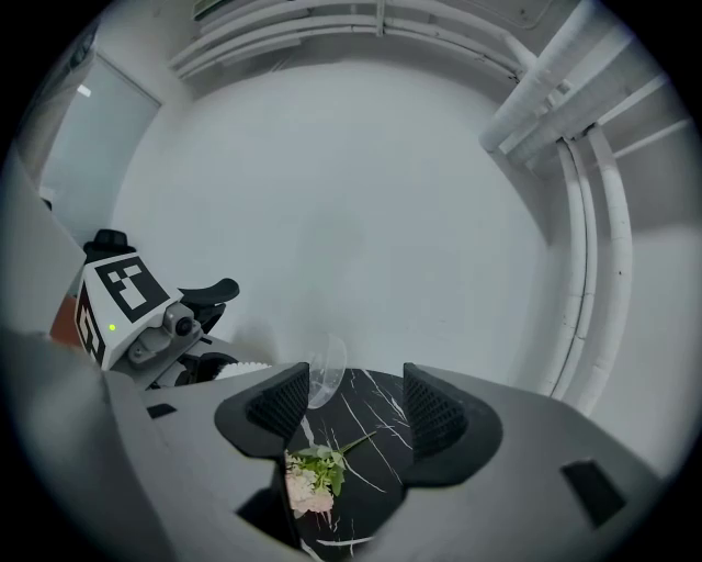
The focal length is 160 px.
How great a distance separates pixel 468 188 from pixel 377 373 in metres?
1.011

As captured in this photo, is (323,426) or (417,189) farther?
(417,189)

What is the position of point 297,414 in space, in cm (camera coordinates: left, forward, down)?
(3.1, 7.6, 7.3)

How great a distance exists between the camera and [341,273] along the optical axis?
2.362 ft

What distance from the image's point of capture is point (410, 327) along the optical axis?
71.4cm

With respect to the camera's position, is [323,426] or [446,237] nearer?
[323,426]

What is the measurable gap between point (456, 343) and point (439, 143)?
1024 millimetres

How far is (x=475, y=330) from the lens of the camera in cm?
69.6

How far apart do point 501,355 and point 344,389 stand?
33.52 inches

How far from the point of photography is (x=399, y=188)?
2.259 feet

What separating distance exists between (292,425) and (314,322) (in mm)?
692

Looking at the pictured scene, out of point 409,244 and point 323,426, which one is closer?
point 323,426

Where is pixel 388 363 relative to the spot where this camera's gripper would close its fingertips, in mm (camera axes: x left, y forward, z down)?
(-170, 621, 325)

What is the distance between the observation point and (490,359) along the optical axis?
69.6 centimetres

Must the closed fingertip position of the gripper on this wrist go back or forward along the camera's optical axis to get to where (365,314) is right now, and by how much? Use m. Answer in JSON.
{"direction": "forward", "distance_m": 0.617}

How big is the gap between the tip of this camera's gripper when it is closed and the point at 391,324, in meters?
0.649

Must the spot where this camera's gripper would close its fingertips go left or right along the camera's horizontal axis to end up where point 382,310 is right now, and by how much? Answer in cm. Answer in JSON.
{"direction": "right", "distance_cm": 13.0}

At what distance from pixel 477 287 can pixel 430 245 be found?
1.020 ft

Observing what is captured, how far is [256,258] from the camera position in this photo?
73.9cm

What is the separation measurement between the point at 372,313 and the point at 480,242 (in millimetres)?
627

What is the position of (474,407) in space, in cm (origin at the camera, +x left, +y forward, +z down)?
(-4.3, 4.3, 4.4)

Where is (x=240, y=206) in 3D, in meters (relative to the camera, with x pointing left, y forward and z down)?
(0.598, 0.735, -0.403)

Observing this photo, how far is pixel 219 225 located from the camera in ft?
2.449

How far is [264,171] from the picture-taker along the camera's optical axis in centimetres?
71.9

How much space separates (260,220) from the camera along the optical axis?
28.74 inches
